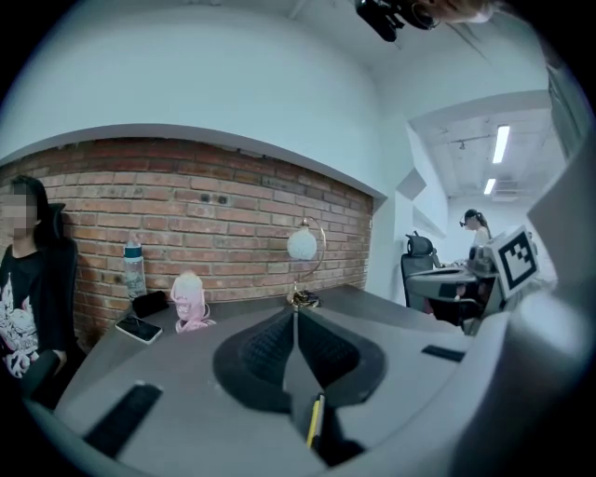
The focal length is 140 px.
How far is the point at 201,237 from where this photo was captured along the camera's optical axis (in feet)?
1.626

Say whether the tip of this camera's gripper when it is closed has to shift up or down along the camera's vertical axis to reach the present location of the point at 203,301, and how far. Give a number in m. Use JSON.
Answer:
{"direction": "down", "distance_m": 0.157}

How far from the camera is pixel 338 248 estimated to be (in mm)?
862

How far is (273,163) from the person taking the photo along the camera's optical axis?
623mm

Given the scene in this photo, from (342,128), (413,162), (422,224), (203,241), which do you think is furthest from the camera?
(422,224)

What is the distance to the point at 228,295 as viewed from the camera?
55.5 centimetres

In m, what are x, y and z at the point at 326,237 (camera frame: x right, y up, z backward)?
(0.180, 0.005, -0.809)

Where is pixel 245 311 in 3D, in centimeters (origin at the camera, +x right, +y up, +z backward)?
(-19.8, -29.2, -50.1)

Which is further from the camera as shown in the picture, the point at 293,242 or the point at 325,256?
the point at 325,256

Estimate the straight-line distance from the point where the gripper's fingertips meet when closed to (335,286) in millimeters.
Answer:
840

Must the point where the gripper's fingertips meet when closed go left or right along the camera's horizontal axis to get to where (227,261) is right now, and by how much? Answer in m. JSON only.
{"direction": "left", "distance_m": 0.292}

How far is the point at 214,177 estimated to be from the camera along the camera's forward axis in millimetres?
503

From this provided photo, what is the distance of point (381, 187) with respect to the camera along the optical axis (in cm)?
86.9

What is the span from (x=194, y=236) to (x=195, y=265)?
4.54 inches

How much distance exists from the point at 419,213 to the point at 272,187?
1.761m

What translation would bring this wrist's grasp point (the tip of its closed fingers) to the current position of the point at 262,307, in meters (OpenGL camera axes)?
(-0.148, -0.241, -0.436)

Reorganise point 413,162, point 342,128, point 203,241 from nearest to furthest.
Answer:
point 203,241, point 342,128, point 413,162

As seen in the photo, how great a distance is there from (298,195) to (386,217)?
70.2 cm

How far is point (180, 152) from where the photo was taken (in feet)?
1.374

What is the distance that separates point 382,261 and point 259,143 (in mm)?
1065

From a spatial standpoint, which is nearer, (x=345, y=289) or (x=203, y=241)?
(x=203, y=241)

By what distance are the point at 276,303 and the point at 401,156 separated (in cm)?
125.2

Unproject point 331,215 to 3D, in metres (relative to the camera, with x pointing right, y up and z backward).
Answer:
(0.211, 0.133, -0.818)

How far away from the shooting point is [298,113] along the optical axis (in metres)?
0.518

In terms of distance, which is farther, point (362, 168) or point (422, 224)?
point (422, 224)

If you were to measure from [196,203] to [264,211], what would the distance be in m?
0.283

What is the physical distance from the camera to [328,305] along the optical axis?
614mm
